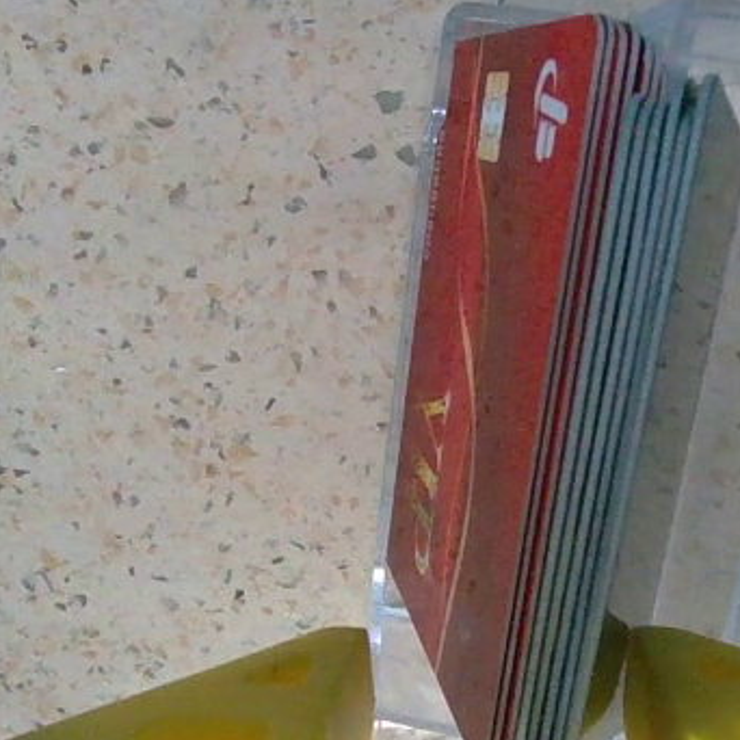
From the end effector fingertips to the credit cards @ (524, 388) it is 34 mm.
